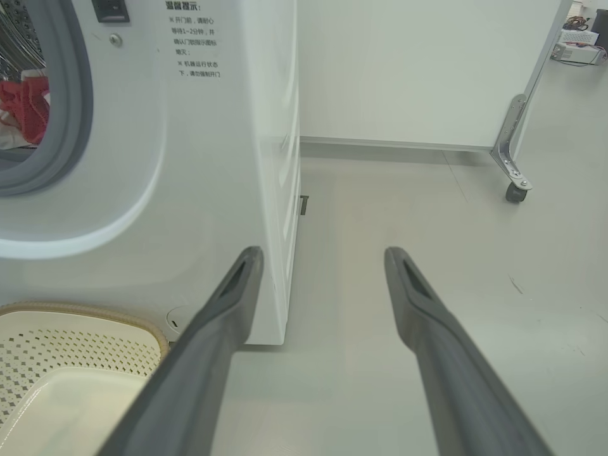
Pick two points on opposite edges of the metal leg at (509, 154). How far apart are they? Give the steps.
Actual span ≈ 24.1 cm
Edge pixels: (507, 110), (513, 201)
Span in pixels = √((513 − 507)² + (201 − 110)²) = 91 px
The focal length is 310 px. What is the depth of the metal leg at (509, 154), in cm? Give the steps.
Distance from the camera = focal length × actual span ÷ span in pixels = 310 × 24.1 ÷ 91 = 82.1 cm
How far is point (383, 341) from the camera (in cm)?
50.4
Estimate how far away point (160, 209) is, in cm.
28.7
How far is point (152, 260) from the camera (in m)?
0.335
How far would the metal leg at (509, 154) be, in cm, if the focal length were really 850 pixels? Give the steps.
Distance from the camera = focal length × actual span ÷ span in pixels = 850 × 24.1 ÷ 91 = 225.1 cm
